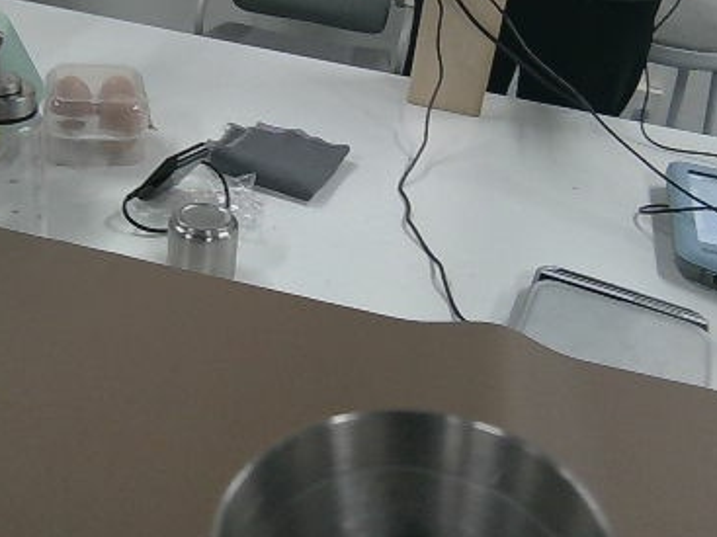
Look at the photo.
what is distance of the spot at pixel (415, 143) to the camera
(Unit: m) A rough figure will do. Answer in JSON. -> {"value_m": 1.03}
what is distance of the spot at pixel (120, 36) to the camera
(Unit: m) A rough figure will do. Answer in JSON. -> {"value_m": 1.17}
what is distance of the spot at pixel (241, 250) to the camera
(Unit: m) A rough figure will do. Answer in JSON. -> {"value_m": 0.79}
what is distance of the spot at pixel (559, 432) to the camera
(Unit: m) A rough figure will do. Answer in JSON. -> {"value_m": 0.50}
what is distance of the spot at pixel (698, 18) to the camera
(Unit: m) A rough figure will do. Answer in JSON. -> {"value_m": 1.78}
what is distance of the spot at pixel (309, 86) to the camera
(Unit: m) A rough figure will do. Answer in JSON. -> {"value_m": 1.12}
